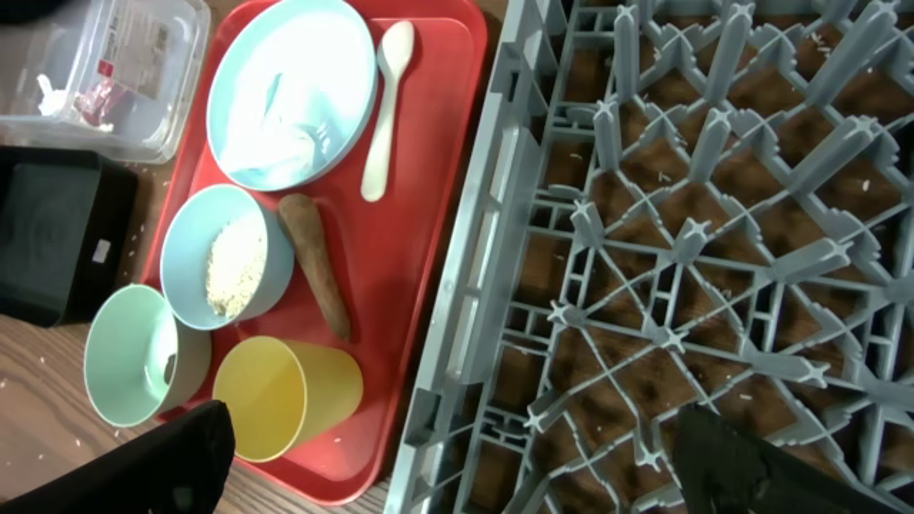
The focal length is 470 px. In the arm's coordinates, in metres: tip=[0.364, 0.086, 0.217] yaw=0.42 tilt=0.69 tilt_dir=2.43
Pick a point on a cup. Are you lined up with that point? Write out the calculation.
Cup: pixel (287, 386)
Where the gripper would land if lowered straight down: (566, 369)
Gap right in the image ≈ -0.203 m
Gap up in the image ≈ -0.016 m
Image right, in the arm's axes = (cos(yaw), sin(yaw)) = (cos(0.42), sin(0.42)) = (0.913, 0.408)
Image up, in the arm's axes = (-sin(yaw), cos(yaw)) = (-0.408, 0.913)
Move = gap right · image right + gap up · image up = -0.203 · (0.913, 0.408) + (-0.016) · (-0.408, 0.913) = (-0.179, -0.097) m
Target = tip + move = (0.364, 0.086) + (-0.179, -0.097) = (0.185, -0.011) m
Length of the move = √((-0.179)² + (-0.097)²) = 0.204 m
Lined up (within 0.02 m)? 0.204 ≥ 0.02, so no
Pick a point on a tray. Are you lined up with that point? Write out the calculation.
Tray: pixel (386, 233)
Where the gripper would land if lowered straight down: (566, 369)
Gap right in the image ≈ -0.136 m
Gap up in the image ≈ 0.101 m
Image right, in the arm's axes = (cos(yaw), sin(yaw)) = (cos(0.42), sin(0.42)) = (0.913, 0.408)
Image up, in the arm's axes = (-sin(yaw), cos(yaw)) = (-0.408, 0.913)
Move = gap right · image right + gap up · image up = -0.136 · (0.913, 0.408) + 0.101 · (-0.408, 0.913) = (-0.165, 0.037) m
Target = tip + move = (0.364, 0.086) + (-0.165, 0.037) = (0.199, 0.123) m
Length of the move = √((-0.165)² + 0.037²) = 0.169 m
Lined up (within 0.02 m)? 0.169 ≥ 0.02, so no
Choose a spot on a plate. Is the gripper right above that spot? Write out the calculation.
Plate: pixel (290, 104)
Where the gripper would land if lowered straight down: (566, 369)
Gap right in the image ≈ -0.241 m
Gap up in the image ≈ 0.231 m
Image right, in the arm's axes = (cos(yaw), sin(yaw)) = (cos(0.42), sin(0.42)) = (0.913, 0.408)
Image up, in the arm's axes = (-sin(yaw), cos(yaw)) = (-0.408, 0.913)
Move = gap right · image right + gap up · image up = -0.241 · (0.913, 0.408) + 0.231 · (-0.408, 0.913) = (-0.314, 0.113) m
Target = tip + move = (0.364, 0.086) + (-0.314, 0.113) = (0.050, 0.199) m
Length of the move = √((-0.314)² + 0.113²) = 0.334 m
Lined up (within 0.02 m)? 0.334 ≥ 0.02, so no
